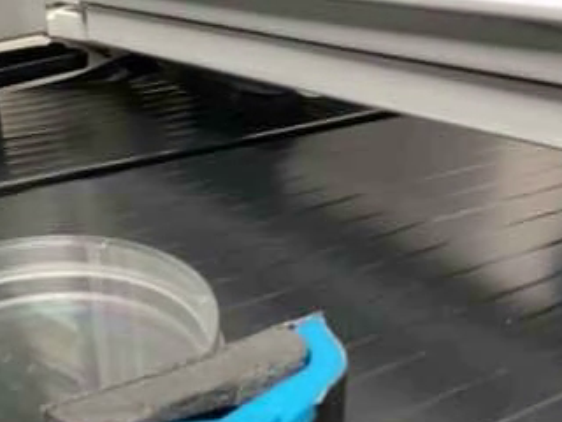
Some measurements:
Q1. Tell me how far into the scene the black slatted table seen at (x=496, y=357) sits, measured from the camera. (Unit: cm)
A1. 22.1 centimetres.

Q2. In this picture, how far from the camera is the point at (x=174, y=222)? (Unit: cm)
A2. 30.0 centimetres.

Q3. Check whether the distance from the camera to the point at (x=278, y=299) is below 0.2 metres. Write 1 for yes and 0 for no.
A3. 0

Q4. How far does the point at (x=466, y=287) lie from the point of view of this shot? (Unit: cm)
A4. 25.8 centimetres.

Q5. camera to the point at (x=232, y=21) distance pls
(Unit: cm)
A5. 34.4 centimetres.

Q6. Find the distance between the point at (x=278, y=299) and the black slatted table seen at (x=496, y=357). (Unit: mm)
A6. 66 millimetres.

